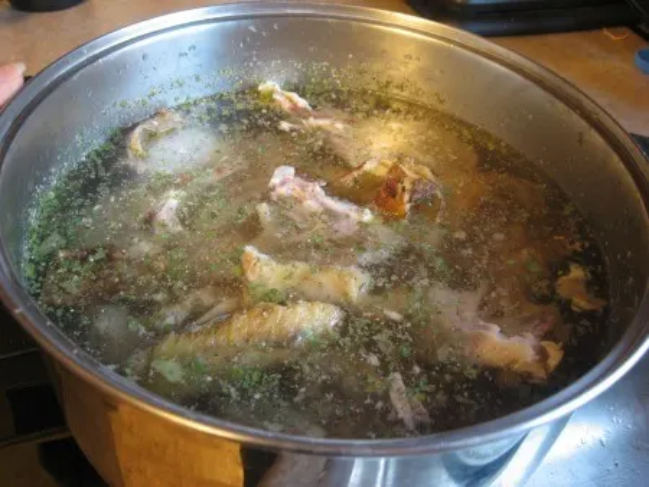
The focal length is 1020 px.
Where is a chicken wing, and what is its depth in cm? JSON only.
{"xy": [305, 278], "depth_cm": 48.7}
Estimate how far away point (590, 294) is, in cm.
50.5
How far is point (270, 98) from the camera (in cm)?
61.1
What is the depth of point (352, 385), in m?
0.449
